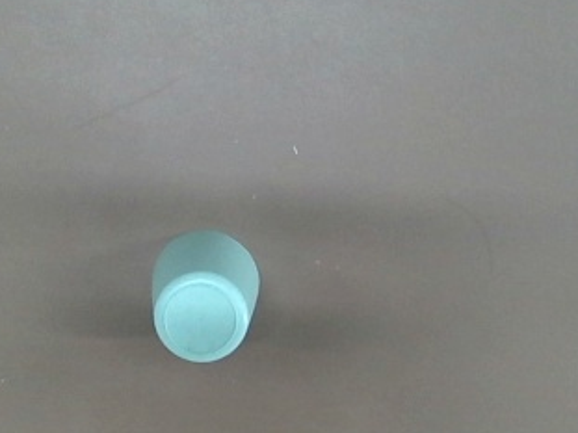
> Distance of the spot at pixel 220,246 from camera < 20 cm? Return a boolean.
False
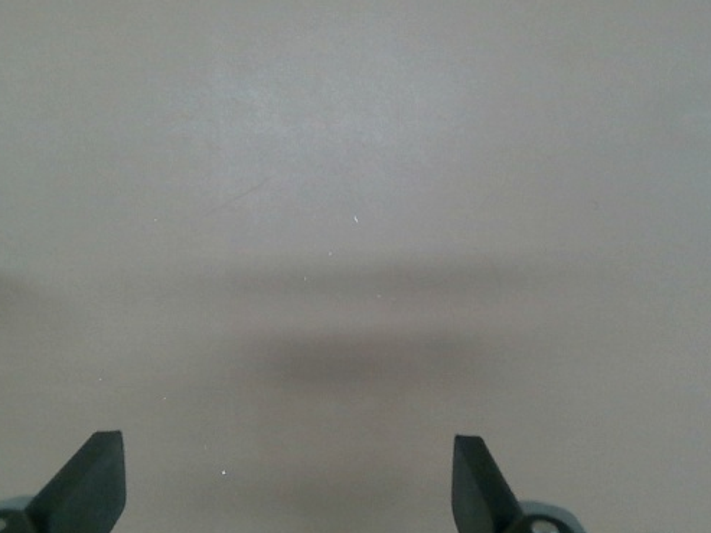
> Distance of the spot at pixel 703,490 from camera < 30 cm? Return a boolean.
False
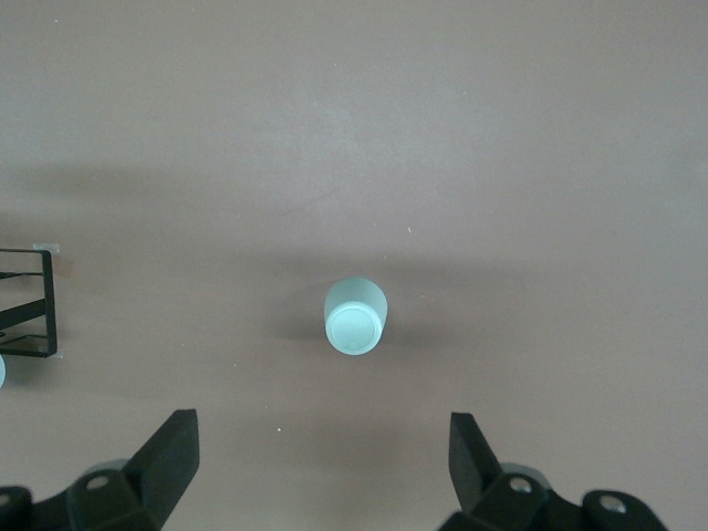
> Distance of the spot at pixel 688,384 from camera < 120 cm? Return a boolean.
True
